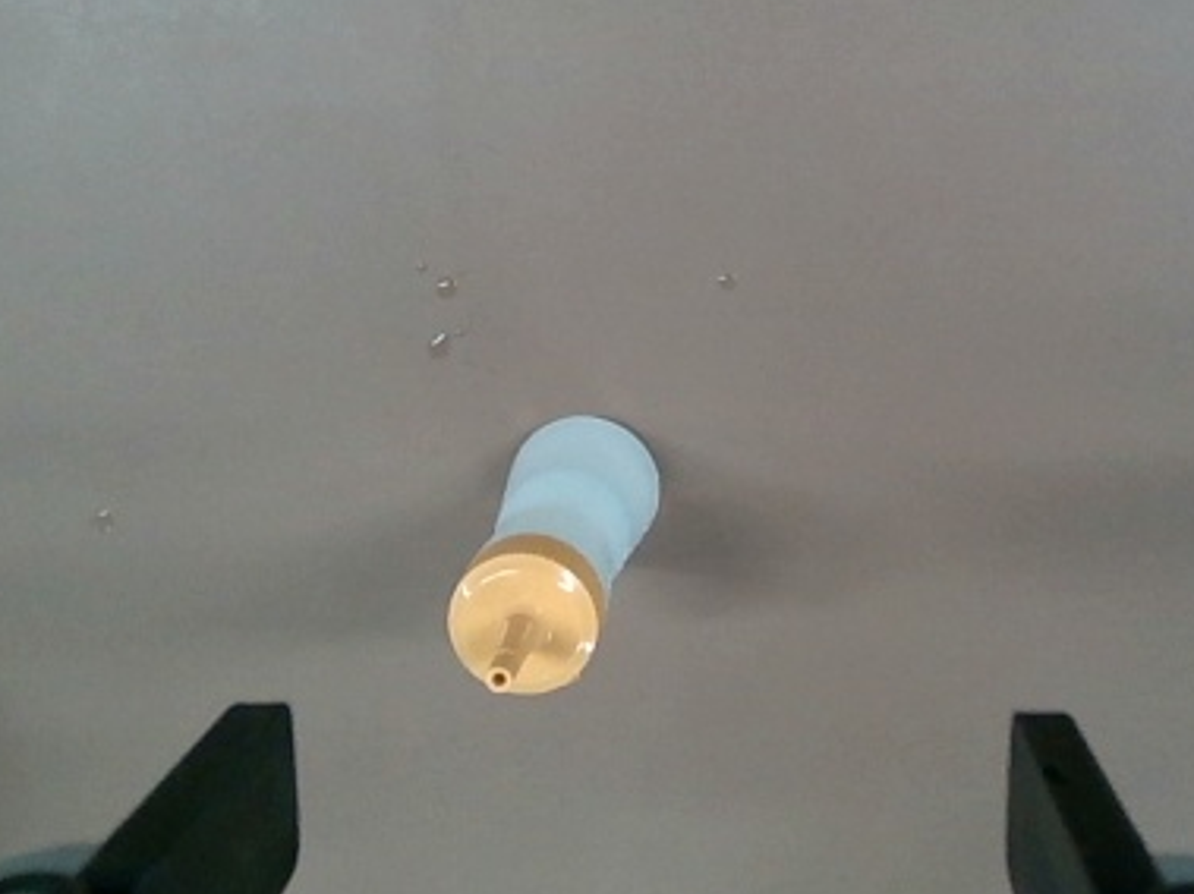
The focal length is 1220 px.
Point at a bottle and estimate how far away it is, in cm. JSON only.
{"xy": [527, 605], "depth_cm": 42.2}
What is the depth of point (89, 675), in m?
0.604
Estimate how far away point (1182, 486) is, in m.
0.576
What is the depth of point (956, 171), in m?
0.555
